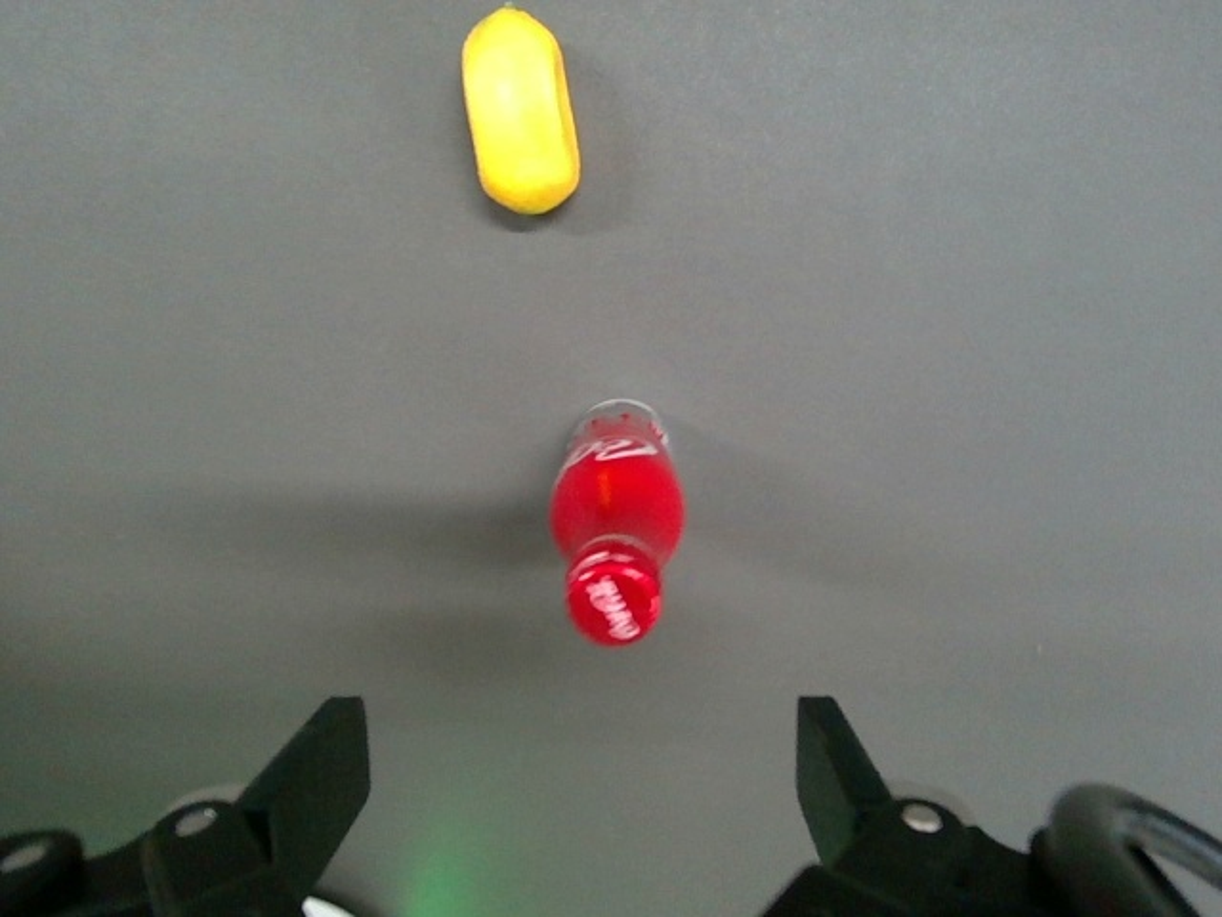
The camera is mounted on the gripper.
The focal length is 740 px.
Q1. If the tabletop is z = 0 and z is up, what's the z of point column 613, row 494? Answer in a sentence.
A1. It's 0.135 m up.

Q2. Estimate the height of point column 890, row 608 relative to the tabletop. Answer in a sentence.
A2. It's 0.000 m up.

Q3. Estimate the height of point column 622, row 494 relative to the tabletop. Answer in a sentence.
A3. It's 0.134 m up.

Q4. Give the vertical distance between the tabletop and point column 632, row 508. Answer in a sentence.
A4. Its height is 0.141 m.

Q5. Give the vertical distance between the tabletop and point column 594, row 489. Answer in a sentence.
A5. Its height is 0.130 m.

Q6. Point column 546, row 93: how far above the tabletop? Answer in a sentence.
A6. Its height is 0.044 m.

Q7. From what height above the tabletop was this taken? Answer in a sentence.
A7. The camera is at 0.373 m.

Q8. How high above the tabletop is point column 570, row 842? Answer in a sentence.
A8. Its height is 0.000 m.

